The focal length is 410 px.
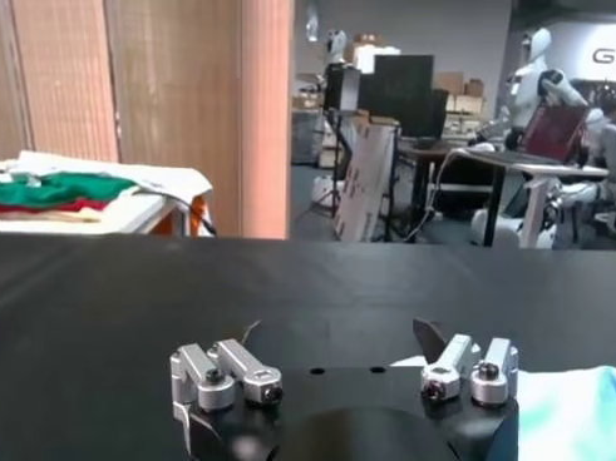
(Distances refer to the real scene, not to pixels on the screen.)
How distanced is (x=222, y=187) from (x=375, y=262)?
4.826 feet

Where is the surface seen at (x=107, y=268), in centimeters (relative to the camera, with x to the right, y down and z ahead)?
(-23.6, 4.5, 49.1)

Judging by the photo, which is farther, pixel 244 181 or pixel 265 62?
pixel 244 181

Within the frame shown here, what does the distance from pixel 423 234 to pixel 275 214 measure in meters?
2.02

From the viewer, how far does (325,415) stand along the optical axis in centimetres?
14.4

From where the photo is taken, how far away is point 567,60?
230.68 inches

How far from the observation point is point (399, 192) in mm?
2542

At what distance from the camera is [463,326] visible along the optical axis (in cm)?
39.9

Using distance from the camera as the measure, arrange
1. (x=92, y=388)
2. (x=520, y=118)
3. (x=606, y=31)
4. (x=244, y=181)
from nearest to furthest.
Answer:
(x=92, y=388) → (x=244, y=181) → (x=520, y=118) → (x=606, y=31)

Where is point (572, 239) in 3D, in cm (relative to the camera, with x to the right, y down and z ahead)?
(216.4, 7.7, 326.6)

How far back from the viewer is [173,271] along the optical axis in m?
0.49

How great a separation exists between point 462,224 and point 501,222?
36.52 inches

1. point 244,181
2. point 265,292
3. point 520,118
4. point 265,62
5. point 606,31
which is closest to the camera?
point 265,292

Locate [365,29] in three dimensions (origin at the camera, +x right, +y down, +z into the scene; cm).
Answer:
(90.6, -314.3, 639.6)

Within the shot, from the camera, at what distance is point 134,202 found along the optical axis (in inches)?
30.75

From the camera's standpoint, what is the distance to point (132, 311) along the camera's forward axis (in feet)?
1.33

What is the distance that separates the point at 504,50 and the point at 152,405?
705.8 centimetres

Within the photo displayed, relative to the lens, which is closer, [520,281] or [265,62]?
[520,281]

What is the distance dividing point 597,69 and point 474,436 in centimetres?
742.4

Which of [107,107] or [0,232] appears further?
[107,107]

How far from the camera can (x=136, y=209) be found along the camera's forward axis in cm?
74.4

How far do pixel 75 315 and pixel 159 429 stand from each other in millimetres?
182

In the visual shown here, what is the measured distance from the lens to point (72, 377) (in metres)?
0.31
